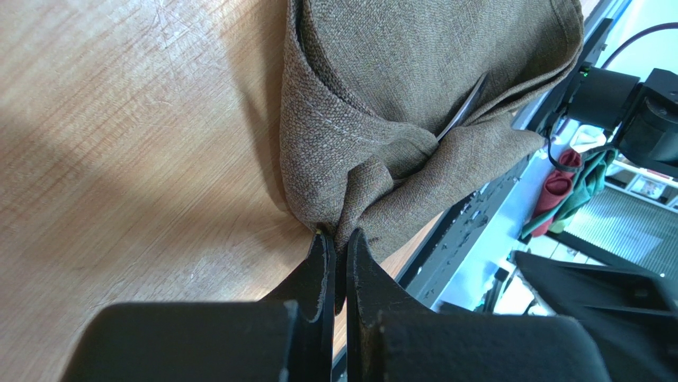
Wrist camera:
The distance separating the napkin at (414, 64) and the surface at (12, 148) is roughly 13 cm.
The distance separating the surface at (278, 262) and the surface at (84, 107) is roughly 10 cm.
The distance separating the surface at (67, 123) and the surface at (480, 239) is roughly 46 cm.
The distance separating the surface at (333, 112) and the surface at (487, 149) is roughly 11 cm.
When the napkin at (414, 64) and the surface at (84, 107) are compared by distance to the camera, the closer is the surface at (84, 107).
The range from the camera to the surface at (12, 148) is 7 cm.
